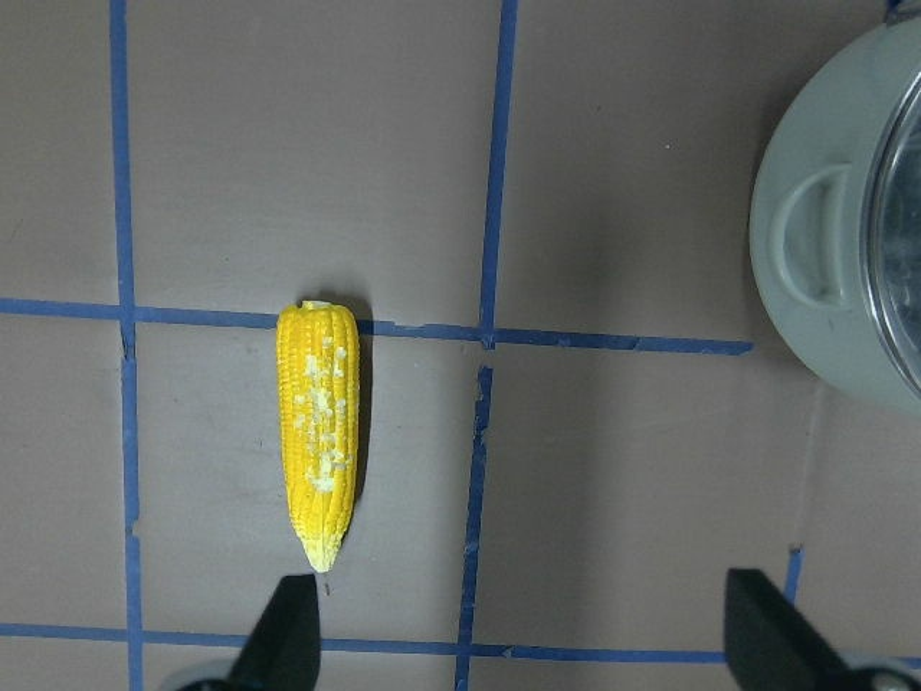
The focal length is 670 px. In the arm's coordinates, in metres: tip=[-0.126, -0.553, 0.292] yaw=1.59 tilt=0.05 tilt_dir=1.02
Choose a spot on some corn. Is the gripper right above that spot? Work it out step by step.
Corn: pixel (318, 334)
Where the gripper would land: (466, 371)
Gap right in the image: about -0.090 m
Gap up in the image: about 0.033 m
Image right, in the arm's axes = (cos(yaw), sin(yaw)) = (cos(1.59), sin(1.59)) = (-0.019, 1.000)
Image up, in the arm's axes = (-sin(yaw), cos(yaw)) = (-1.000, -0.019)
Move = gap right * image right + gap up * image up = -0.090 * (-0.019, 1.000) + 0.033 * (-1.000, -0.019) = (-0.031, -0.091) m
Goal = tip + move = (-0.126, -0.553) + (-0.031, -0.091) = (-0.157, -0.644) m
Length of the move = sqrt((-0.031)^2 + (-0.091)^2) = 0.096 m
Lined up (within 0.02 m)? 0.096 >= 0.02, so no
